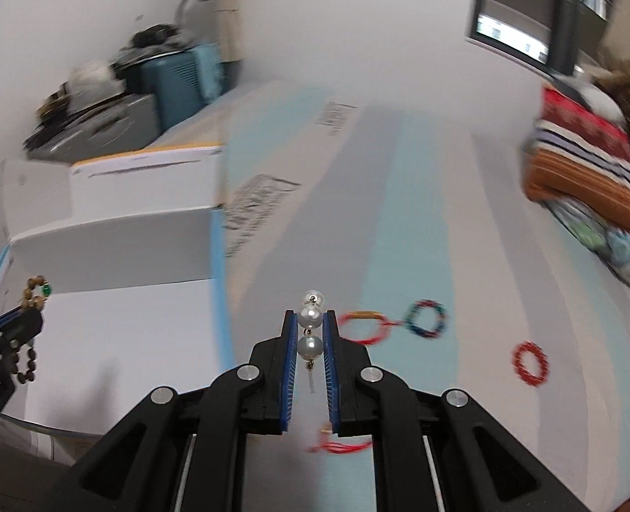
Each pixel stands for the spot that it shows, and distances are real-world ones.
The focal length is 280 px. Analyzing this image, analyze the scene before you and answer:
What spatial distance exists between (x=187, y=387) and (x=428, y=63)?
1.260m

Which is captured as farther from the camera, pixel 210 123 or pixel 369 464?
pixel 210 123

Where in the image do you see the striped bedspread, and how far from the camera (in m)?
[395, 228], 0.507 m

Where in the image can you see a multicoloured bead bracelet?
[427,319]

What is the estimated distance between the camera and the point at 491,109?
2.910 feet

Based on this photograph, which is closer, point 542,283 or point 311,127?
point 542,283

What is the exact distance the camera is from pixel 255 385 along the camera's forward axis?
0.230 feet

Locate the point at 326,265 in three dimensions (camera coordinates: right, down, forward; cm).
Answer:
(1.7, 1.4, 41.8)

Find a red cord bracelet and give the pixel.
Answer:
(361, 325)

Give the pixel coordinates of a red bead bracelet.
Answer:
(530, 363)

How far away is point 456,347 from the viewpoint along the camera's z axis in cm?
33.1

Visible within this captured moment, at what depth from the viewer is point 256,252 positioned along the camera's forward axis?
419 mm

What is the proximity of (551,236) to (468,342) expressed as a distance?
1.837 feet

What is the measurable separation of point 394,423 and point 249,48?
1395mm

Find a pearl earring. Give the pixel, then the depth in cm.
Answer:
[310,330], 12.0 cm

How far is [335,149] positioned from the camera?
736 mm

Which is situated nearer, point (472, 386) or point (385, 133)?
point (472, 386)

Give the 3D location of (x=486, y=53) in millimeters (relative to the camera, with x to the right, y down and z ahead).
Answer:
(700, -820, 737)

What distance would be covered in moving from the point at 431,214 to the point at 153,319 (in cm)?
55.3

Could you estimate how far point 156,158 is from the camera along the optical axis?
0.451 meters

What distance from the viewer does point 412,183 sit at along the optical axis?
0.643m

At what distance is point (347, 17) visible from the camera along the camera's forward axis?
0.813 metres
